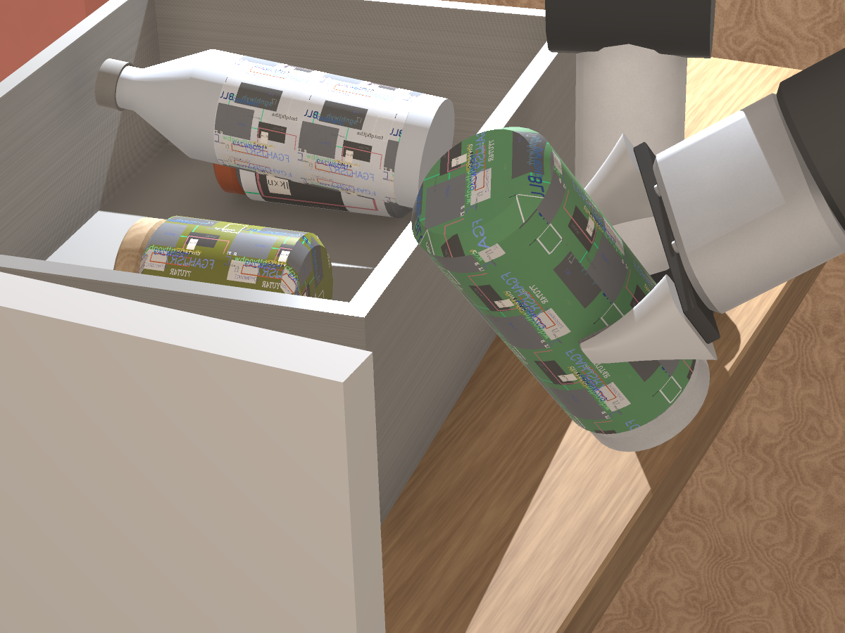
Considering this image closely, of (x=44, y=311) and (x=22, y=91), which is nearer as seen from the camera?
(x=44, y=311)

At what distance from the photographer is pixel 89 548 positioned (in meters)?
0.692

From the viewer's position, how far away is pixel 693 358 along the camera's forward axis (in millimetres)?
770

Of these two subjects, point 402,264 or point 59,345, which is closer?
point 59,345

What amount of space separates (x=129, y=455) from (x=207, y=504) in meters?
0.031

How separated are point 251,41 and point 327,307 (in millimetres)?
436

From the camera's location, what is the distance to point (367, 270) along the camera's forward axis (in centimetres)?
119.4

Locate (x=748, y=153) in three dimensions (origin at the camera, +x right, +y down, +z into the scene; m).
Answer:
(0.127, -0.063, 0.779)

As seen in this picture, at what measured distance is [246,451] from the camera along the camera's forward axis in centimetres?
63.8

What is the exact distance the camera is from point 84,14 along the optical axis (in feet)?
8.032

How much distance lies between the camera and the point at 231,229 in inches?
42.66

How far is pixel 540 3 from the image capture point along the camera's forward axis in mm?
1702

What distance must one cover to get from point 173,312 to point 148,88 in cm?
56.8

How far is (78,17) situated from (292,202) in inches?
50.37

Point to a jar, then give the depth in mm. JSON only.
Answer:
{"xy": [551, 282], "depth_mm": 762}

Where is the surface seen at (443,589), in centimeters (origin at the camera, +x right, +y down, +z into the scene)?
(1.0, 12.6, 92.2)

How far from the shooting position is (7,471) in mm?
692

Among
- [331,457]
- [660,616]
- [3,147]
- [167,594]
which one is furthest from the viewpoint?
[660,616]
